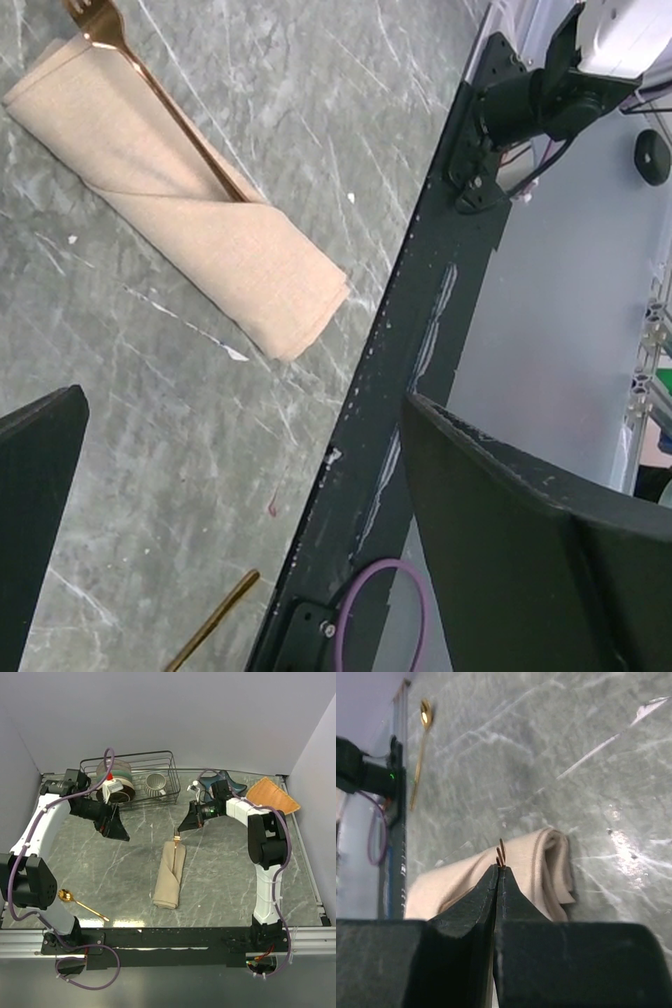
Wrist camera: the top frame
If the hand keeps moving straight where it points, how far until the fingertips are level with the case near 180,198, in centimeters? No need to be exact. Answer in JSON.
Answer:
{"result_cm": 21}
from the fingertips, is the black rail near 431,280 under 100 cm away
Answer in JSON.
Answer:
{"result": true}
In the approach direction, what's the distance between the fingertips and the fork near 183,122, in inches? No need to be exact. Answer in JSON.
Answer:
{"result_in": 10}
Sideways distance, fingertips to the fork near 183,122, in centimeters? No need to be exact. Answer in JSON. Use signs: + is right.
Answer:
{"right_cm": -5}
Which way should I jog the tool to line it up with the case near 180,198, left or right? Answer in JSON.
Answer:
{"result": "left"}
